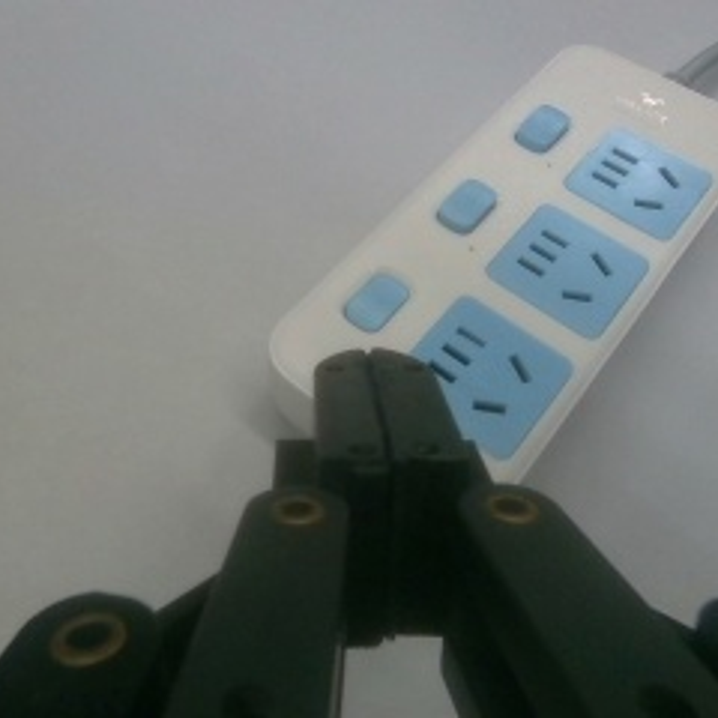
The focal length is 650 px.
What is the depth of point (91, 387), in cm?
19.1
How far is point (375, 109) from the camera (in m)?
0.248
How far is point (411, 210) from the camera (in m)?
0.187
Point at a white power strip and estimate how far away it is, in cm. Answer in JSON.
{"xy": [504, 276], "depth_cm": 17.4}
